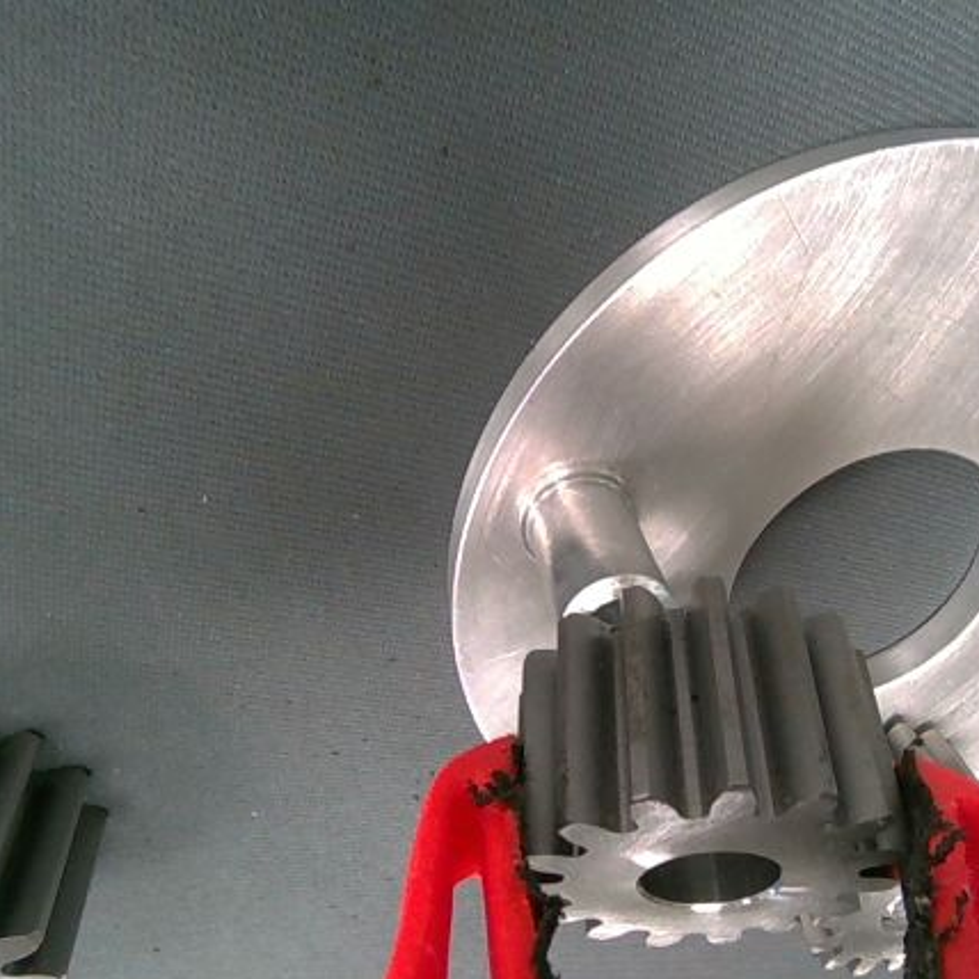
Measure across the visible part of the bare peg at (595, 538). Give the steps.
Actual size ≈ 1.5 cm
Edge pixels: (538, 562), (638, 521)
Size in the image = √((638 − 538)² + (562 − 521)²) = 108 px
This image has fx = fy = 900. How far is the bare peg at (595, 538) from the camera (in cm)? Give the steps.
Depth = focal length × actual size ÷ size in the image = 900 × 1.5 ÷ 108 = 12.5 cm
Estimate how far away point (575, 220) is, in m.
0.111
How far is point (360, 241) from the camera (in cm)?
10.6
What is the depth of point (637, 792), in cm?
8.0
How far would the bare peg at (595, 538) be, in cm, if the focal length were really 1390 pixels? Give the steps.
Depth = focal length × actual size ÷ size in the image = 1390 × 1.5 ÷ 108 = 19.3 cm
